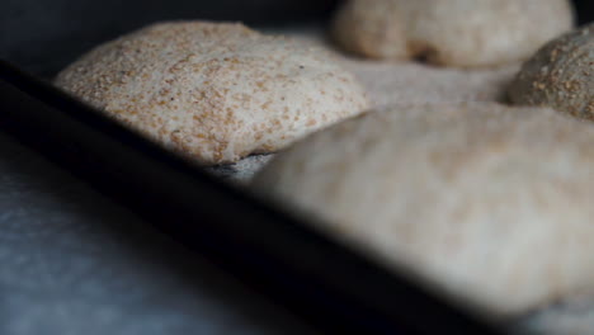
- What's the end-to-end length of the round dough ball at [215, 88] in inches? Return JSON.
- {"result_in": 4.1}
